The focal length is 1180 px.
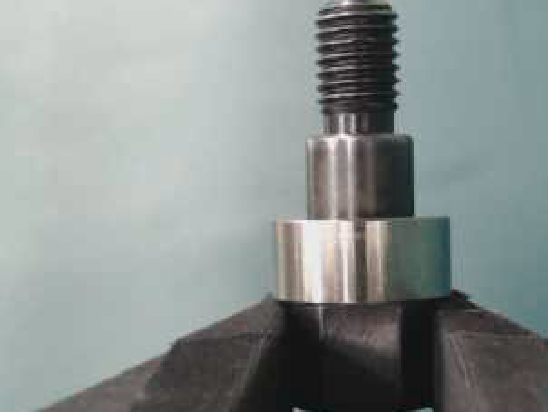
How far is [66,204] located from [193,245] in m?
0.041

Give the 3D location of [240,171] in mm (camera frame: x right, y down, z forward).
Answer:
(-9, -9, 332)

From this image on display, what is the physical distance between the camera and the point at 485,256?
0.982 ft

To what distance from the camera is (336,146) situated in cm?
14.8

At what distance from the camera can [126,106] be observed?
35.6 cm

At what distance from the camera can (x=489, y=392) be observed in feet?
0.357

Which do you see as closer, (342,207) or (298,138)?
(342,207)

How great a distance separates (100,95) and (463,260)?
12.5cm

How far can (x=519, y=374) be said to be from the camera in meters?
0.114

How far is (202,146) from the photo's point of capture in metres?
0.340

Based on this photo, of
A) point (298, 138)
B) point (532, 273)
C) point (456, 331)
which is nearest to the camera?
point (456, 331)

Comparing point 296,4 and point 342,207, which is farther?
point 296,4

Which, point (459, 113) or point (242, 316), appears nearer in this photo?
point (242, 316)

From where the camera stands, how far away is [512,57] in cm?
34.4

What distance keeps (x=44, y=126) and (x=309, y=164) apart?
0.704 feet

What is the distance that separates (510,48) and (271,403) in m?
0.241

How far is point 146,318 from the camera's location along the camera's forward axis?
304mm

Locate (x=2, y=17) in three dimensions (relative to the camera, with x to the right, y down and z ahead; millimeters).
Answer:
(-86, -60, 390)

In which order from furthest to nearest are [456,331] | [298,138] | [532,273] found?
[298,138] → [532,273] → [456,331]

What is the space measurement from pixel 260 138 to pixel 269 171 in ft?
0.042

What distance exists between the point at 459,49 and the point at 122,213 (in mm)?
110

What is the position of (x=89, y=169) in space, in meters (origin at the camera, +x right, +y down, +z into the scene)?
(-0.052, -0.010, 0.341)

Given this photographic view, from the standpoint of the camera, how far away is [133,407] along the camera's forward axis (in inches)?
4.18
